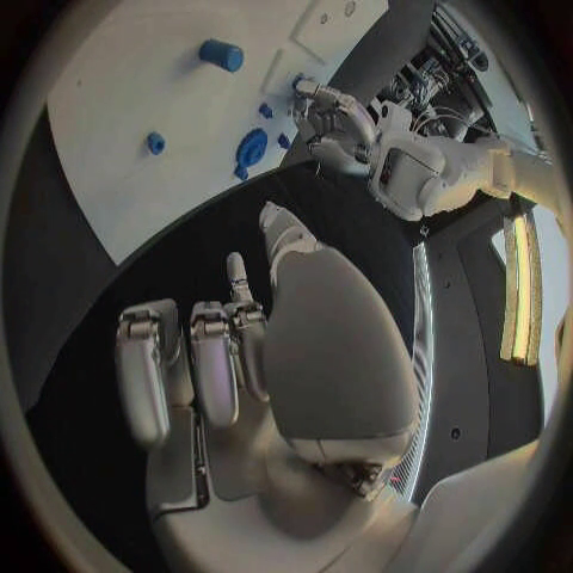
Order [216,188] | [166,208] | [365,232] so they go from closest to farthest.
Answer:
[166,208] → [216,188] → [365,232]

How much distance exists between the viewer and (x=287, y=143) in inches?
10.67

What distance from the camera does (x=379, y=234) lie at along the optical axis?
4.710 ft

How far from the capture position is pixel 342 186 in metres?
1.280

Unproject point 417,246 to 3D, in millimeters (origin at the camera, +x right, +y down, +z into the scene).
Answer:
(2227, -525, 2073)

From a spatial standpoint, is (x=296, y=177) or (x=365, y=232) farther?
(x=365, y=232)

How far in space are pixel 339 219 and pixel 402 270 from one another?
115.9 cm

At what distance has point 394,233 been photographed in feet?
5.755

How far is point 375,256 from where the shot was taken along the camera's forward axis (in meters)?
1.262

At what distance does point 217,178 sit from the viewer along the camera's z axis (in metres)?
0.231

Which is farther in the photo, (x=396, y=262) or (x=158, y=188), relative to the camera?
(x=396, y=262)

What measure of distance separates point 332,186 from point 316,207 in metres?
0.355

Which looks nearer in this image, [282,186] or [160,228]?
[160,228]

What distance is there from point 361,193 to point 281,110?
162.2 cm

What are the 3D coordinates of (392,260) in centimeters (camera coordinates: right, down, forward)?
(116.1, -21.5, 146.2)

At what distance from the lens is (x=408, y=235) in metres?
2.108

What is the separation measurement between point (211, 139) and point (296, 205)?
790 millimetres

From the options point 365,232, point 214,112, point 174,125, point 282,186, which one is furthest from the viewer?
point 365,232

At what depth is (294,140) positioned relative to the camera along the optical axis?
0.316m

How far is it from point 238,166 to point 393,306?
1.485 m

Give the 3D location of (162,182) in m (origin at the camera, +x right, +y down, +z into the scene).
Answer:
(-0.137, -0.096, 0.141)

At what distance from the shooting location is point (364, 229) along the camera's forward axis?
1.280 m

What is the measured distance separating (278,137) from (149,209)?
0.251 meters
